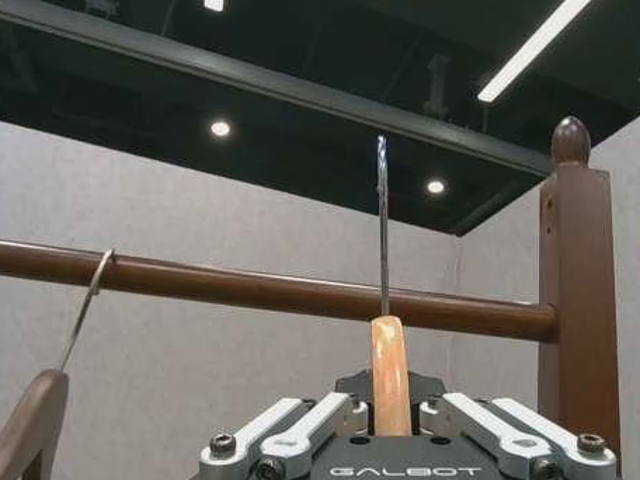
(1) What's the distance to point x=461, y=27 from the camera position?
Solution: 3.33 meters
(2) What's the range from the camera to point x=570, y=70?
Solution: 3.50 meters
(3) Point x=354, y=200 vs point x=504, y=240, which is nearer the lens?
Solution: point x=504, y=240
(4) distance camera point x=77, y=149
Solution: 1.83 meters
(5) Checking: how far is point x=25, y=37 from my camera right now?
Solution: 4.77 meters
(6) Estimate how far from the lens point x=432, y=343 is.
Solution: 1.98 meters
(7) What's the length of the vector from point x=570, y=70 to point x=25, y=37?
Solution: 4.27 meters
